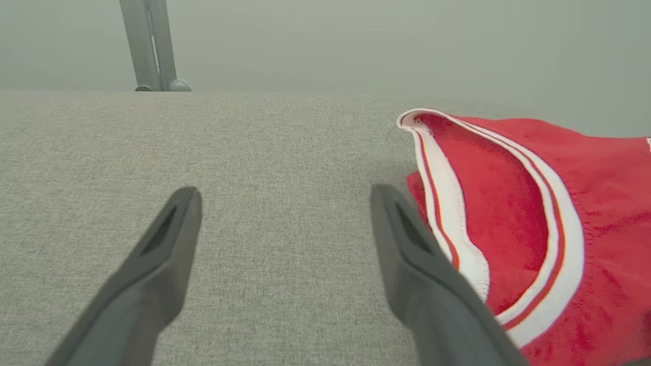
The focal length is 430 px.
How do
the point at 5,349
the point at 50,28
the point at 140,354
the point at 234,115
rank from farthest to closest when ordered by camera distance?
the point at 50,28 > the point at 234,115 > the point at 5,349 > the point at 140,354

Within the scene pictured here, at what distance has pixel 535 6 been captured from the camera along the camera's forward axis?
67.6 centimetres

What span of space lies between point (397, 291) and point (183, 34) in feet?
2.305

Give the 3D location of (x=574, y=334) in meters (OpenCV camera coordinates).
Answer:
(0.110, 0.067, 0.205)

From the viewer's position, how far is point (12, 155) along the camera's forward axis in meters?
0.306

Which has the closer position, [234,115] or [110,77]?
[234,115]

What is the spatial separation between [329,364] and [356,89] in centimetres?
60.5

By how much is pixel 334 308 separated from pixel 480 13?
607 millimetres

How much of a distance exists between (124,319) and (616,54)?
85.4cm

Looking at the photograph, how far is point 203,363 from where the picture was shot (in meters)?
0.198

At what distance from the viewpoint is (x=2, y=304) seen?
0.677 feet

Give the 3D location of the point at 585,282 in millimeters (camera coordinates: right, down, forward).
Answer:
(118, 46, 211)

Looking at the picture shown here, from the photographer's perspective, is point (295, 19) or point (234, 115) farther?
point (295, 19)

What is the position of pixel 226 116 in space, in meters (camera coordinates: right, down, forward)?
(-0.092, -0.061, 0.386)

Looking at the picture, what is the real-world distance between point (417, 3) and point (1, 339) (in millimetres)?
668

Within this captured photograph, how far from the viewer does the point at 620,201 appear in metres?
0.242

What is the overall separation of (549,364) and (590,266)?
0.167ft

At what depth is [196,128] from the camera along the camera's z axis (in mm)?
362

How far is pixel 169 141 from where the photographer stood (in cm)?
33.9

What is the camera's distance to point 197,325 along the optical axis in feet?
0.696

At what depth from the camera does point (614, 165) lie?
0.858ft

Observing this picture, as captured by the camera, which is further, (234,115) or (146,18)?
(146,18)

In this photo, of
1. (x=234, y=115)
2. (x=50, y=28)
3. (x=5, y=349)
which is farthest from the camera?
(x=50, y=28)
